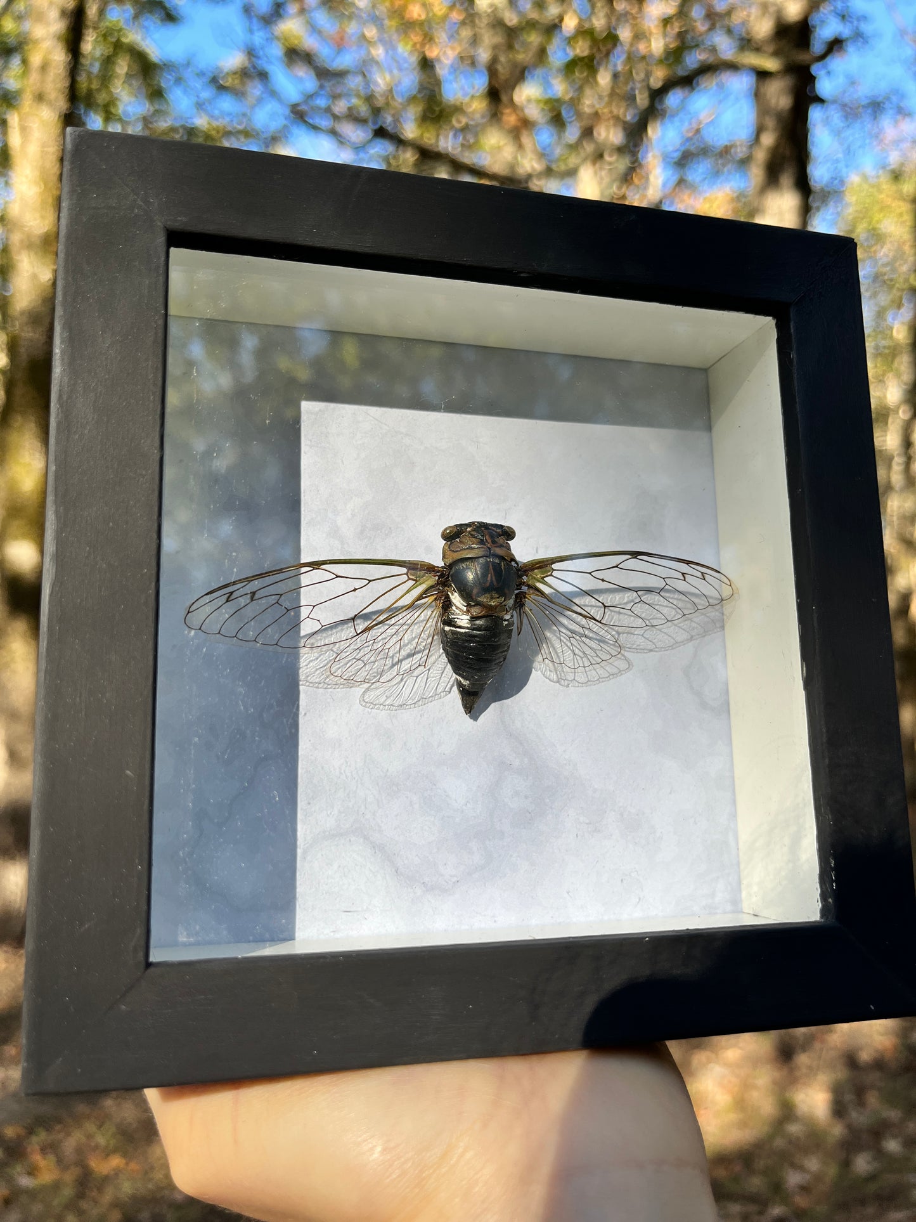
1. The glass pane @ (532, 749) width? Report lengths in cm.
roughly 11.4 cm
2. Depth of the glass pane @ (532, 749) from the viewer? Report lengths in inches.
roughly 7.6 in
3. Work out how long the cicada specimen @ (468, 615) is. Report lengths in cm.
roughly 9.7 cm
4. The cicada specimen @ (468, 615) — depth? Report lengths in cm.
roughly 19.2 cm
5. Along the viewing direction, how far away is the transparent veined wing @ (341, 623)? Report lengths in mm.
roughly 191 mm
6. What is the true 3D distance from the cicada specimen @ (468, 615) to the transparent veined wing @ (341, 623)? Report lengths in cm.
roughly 2.2 cm
